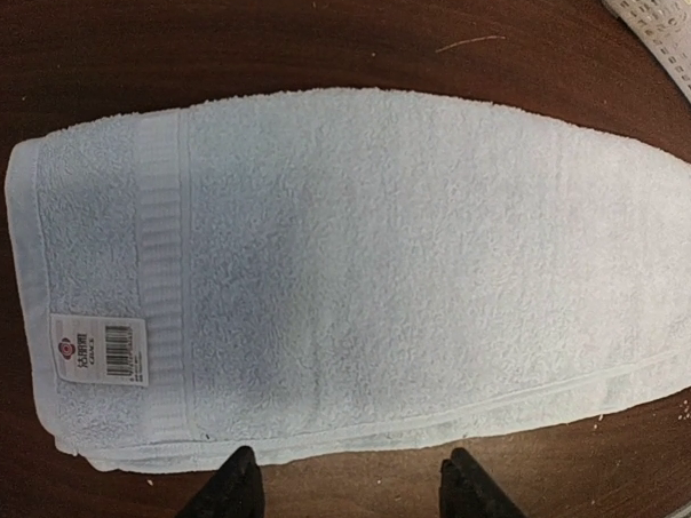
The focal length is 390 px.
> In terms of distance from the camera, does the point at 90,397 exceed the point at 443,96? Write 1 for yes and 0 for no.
0
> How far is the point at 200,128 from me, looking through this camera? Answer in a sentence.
I'd say 153 mm.
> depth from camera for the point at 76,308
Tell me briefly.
143 mm from the camera.
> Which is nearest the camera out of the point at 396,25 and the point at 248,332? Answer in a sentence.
The point at 248,332 is in front.
